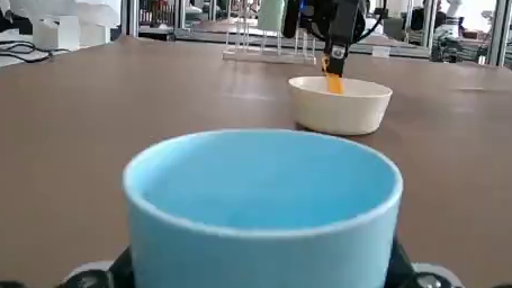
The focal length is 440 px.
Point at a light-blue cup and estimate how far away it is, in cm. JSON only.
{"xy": [244, 287], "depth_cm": 8.7}
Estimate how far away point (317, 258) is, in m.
0.09
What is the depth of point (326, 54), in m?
0.59
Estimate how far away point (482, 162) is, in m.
0.41
